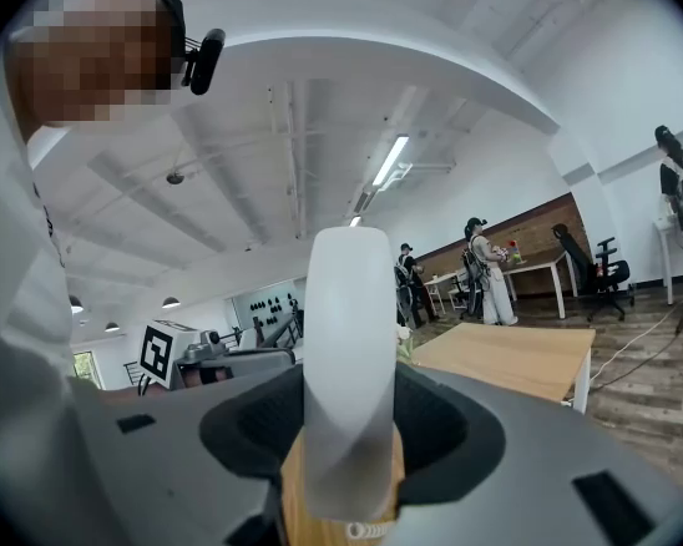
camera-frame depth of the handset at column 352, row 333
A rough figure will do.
9cm
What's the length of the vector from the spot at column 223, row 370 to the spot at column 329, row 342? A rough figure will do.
18cm
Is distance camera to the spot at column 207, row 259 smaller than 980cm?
yes
